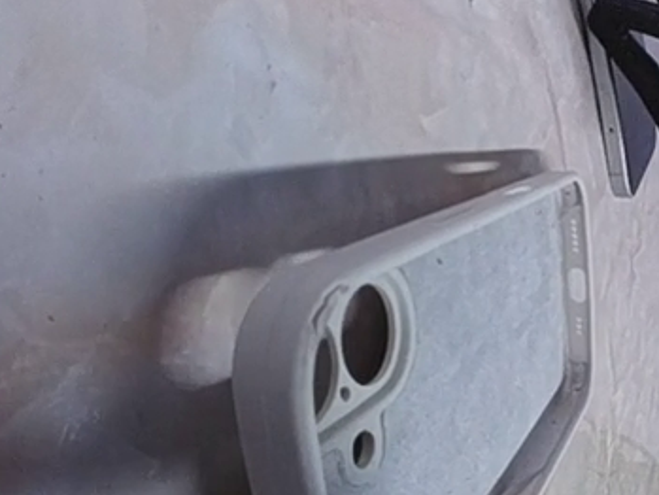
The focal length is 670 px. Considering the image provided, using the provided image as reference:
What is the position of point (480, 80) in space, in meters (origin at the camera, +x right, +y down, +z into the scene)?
(0.038, -0.043, 0.163)

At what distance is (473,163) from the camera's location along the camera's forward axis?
158 mm

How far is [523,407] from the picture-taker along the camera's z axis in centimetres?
16.6

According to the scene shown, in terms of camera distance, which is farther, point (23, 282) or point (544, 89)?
point (544, 89)

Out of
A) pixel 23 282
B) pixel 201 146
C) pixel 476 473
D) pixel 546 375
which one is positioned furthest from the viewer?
pixel 546 375

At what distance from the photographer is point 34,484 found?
72 millimetres

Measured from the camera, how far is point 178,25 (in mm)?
90

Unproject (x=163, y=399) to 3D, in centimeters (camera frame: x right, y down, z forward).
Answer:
(-2.3, 2.1, 8.8)

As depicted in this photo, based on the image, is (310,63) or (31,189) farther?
(310,63)

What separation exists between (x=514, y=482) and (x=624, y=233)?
6.10 inches

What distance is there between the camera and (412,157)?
5.39 inches

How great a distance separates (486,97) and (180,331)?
0.108 m

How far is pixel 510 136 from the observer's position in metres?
0.176

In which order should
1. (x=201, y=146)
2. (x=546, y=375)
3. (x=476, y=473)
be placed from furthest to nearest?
(x=546, y=375) → (x=476, y=473) → (x=201, y=146)

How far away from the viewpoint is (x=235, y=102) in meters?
0.099

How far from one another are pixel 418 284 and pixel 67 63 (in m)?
0.071

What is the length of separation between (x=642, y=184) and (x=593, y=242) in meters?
0.097

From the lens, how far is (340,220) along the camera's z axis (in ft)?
0.390

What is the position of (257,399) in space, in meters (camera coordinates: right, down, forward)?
(-0.008, 0.017, 0.074)

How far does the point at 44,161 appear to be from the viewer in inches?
2.94

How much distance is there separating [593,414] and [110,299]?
8.50 inches

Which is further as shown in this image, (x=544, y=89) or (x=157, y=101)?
(x=544, y=89)

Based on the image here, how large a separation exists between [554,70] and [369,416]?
0.148 m
